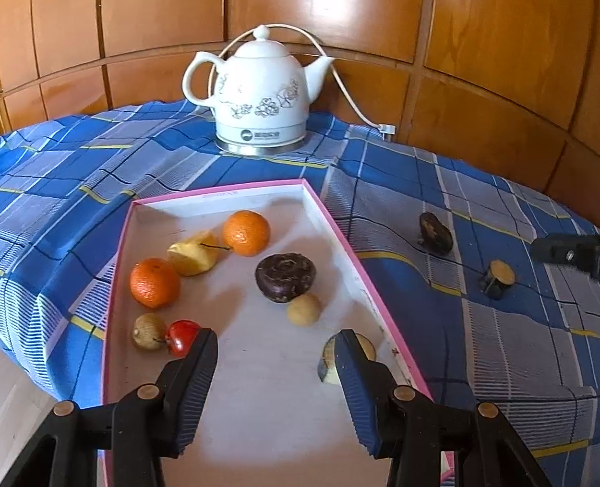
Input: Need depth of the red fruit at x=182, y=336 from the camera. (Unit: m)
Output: 0.169 meters
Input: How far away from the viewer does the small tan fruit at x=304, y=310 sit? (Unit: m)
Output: 0.199 meters
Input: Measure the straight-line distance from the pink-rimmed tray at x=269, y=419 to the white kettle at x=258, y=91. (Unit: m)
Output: 0.382 meters
